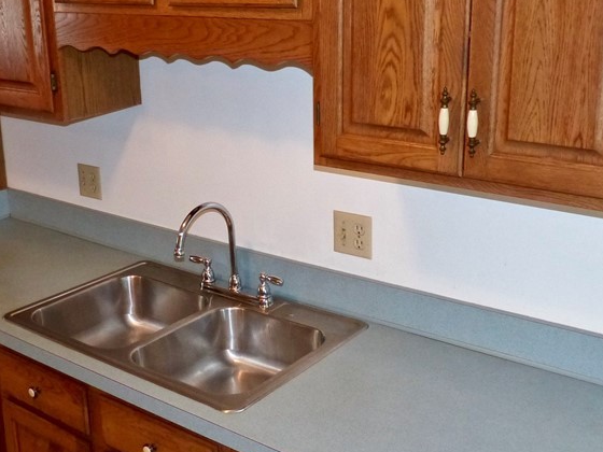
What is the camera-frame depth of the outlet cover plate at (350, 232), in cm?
208.4
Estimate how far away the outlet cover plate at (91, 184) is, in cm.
273.7
